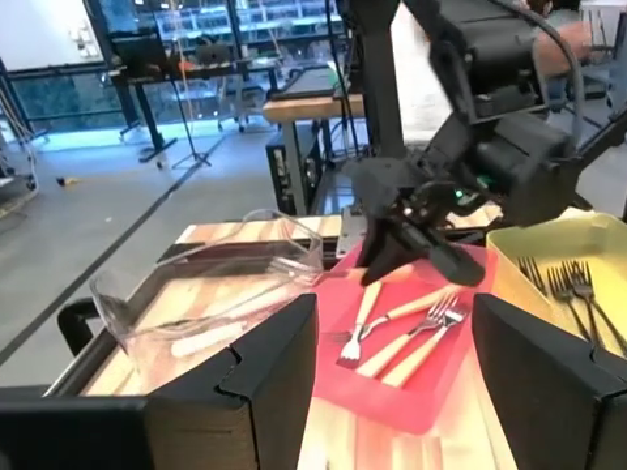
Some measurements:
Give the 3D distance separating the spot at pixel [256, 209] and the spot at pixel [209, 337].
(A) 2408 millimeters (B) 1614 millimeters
A
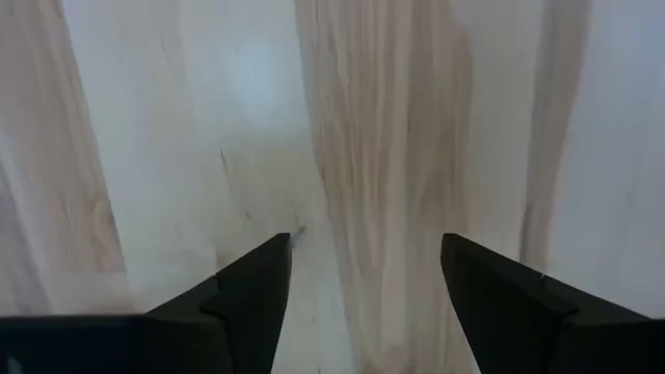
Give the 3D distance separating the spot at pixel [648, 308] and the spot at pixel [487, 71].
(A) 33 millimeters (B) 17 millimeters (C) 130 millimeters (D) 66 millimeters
C
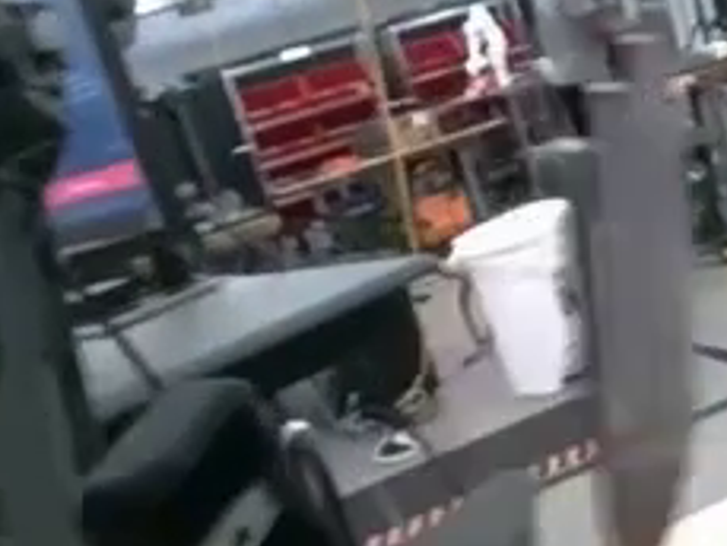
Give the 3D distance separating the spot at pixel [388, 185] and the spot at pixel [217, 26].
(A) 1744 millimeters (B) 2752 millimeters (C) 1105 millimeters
C
